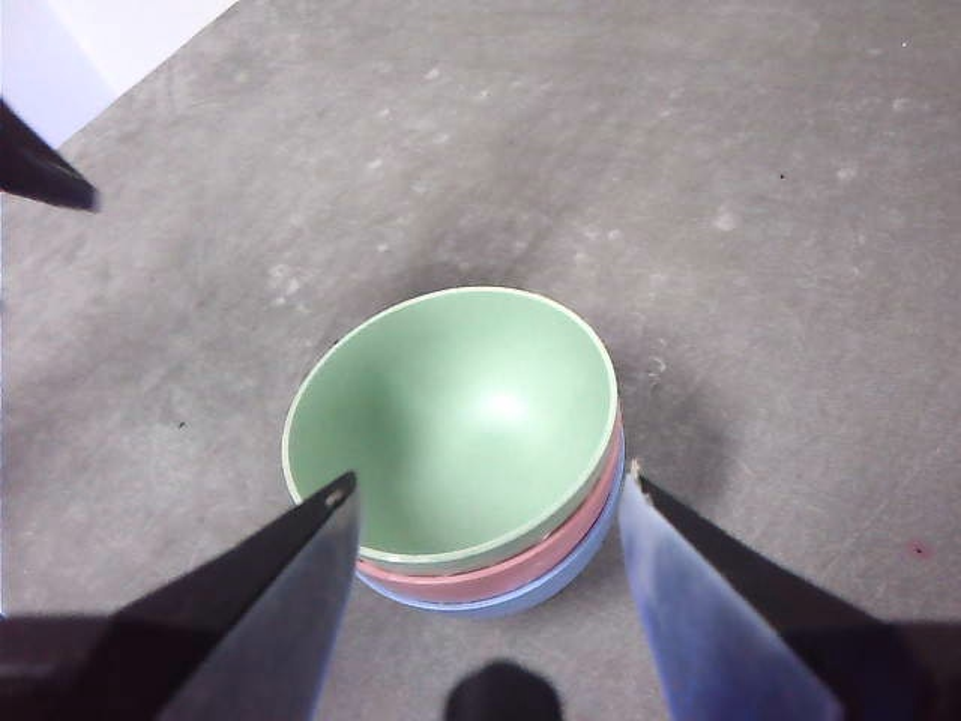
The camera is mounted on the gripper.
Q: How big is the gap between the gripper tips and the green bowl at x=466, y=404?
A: ~22.4 centimetres
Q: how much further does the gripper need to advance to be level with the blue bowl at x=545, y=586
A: ~10.1 centimetres
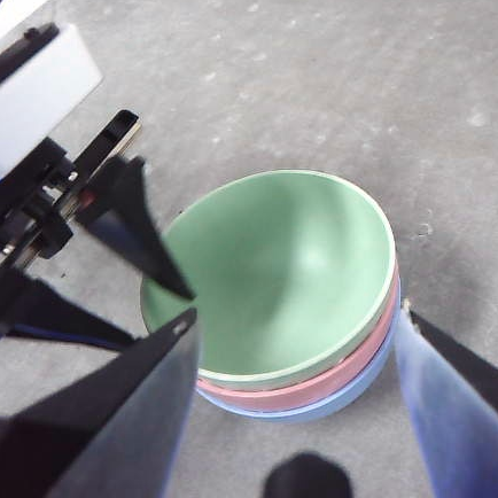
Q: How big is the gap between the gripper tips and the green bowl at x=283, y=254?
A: ~21.6 centimetres
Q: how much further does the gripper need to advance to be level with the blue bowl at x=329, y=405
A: ~9.8 centimetres
